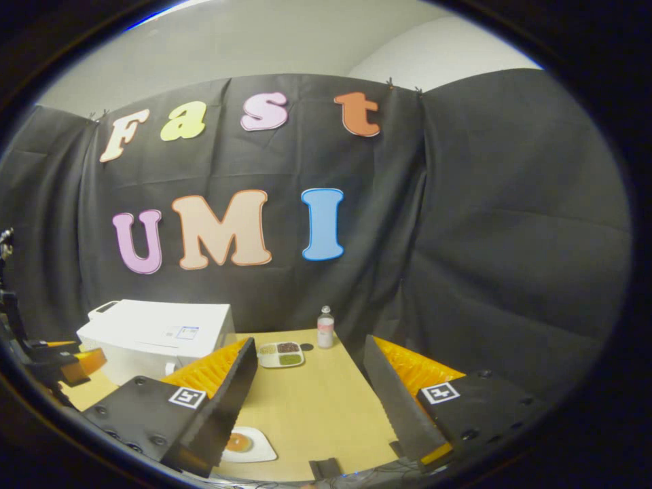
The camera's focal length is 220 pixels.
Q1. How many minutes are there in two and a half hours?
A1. 150 minutes

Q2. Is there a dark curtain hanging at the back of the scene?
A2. Yes, there is.

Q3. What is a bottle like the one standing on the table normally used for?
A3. It is normally used for holding a liquid, such as a drink.

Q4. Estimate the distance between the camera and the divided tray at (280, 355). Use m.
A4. 0.714

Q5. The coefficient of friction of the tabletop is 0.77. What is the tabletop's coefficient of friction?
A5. 0.77

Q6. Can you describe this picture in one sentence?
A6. A fisheye view shows two black and yellow gripper fingers over a pale wooden table holding a white box, a small divided tray and a bottle, with colourful letters on a black curtain behind.

